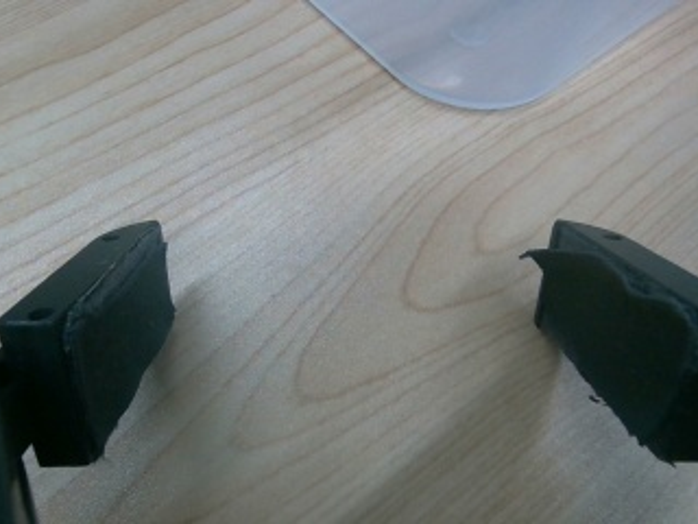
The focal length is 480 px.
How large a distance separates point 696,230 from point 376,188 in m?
0.080

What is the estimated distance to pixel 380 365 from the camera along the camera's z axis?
10.1 centimetres

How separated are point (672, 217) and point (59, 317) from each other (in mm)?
136

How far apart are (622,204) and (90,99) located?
0.142 metres

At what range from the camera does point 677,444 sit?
0.210 ft

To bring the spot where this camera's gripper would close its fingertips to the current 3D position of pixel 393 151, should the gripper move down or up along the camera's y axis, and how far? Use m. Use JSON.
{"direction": "up", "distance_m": 0.031}

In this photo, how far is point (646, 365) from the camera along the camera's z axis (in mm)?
66

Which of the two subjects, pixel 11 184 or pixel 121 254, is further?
pixel 11 184

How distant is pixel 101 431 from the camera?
67 millimetres

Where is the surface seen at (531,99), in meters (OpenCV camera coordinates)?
(0.050, -0.045, 0.133)

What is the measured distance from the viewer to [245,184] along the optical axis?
0.117 meters

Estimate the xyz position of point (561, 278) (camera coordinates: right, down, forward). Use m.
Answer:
(0.037, 0.003, 0.086)

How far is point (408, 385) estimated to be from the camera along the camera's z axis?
100mm

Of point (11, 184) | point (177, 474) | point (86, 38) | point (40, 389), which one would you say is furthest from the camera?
point (86, 38)

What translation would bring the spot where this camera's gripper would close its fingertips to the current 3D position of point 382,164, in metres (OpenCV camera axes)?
(0.005, -0.027, 0.010)

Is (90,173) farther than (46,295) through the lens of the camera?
Yes

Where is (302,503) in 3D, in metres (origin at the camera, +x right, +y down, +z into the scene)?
(-0.009, 0.046, 0.090)

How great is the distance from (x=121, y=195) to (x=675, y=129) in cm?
14.8

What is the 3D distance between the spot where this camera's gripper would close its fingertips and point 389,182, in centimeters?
2.4

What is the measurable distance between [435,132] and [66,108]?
0.099 m

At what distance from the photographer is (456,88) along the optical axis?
0.133 metres

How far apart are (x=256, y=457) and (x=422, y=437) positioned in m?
0.033

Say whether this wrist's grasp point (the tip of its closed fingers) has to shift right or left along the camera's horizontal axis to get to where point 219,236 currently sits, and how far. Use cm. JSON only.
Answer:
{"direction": "left", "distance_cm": 3.4}

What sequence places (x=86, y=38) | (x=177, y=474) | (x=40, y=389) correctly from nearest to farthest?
(x=40, y=389)
(x=177, y=474)
(x=86, y=38)

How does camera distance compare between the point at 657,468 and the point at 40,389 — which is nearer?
the point at 40,389

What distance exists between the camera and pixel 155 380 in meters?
0.097

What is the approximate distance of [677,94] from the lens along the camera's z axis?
138mm
